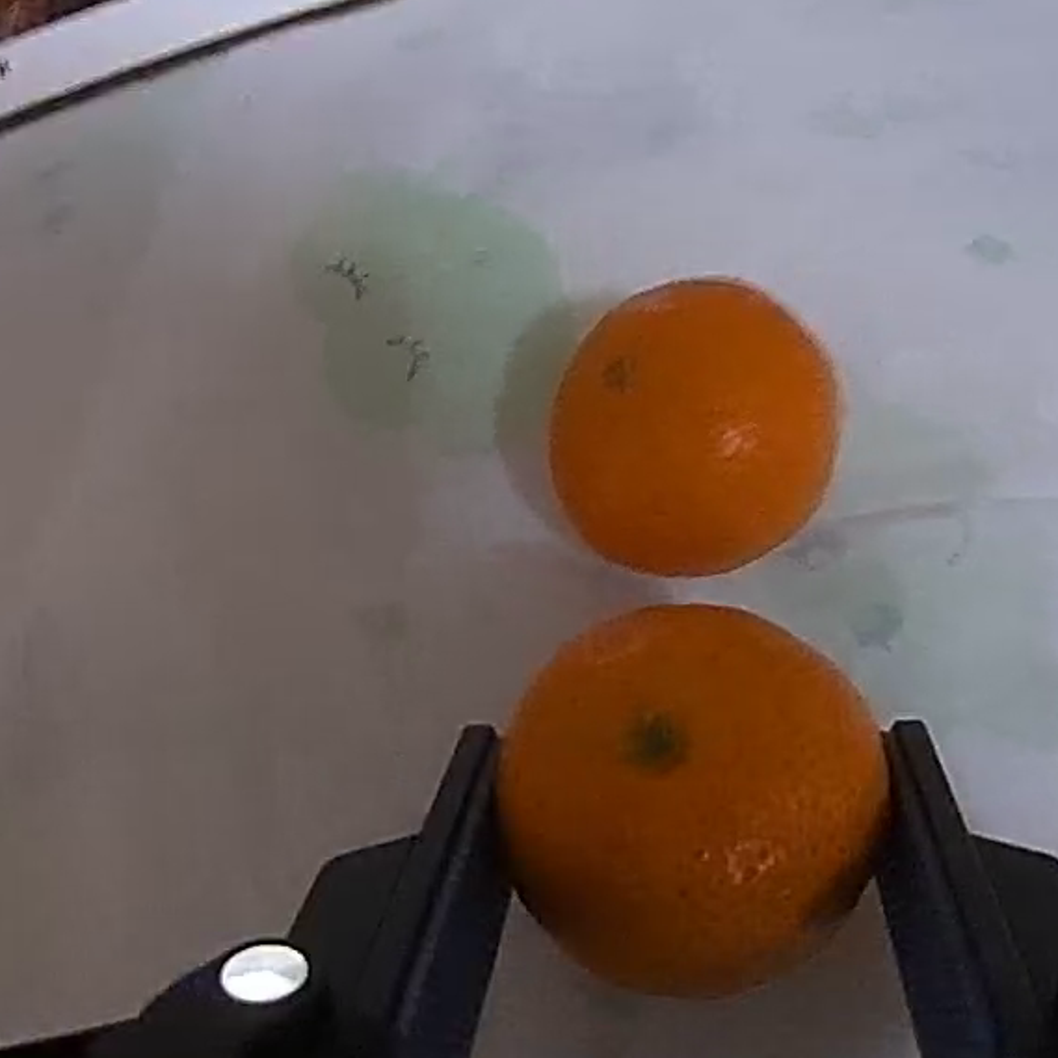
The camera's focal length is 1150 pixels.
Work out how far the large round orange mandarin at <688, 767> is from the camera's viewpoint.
That's 9.9 cm.

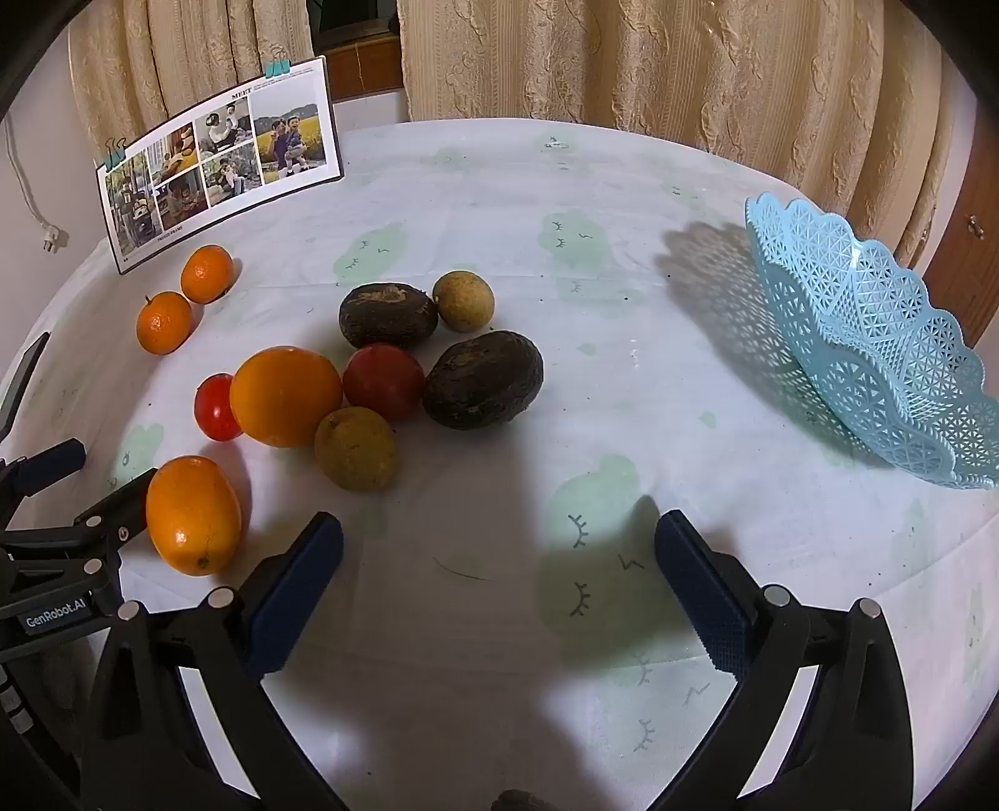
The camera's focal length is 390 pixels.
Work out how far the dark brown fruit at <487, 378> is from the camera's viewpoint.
That's 11.5 cm.

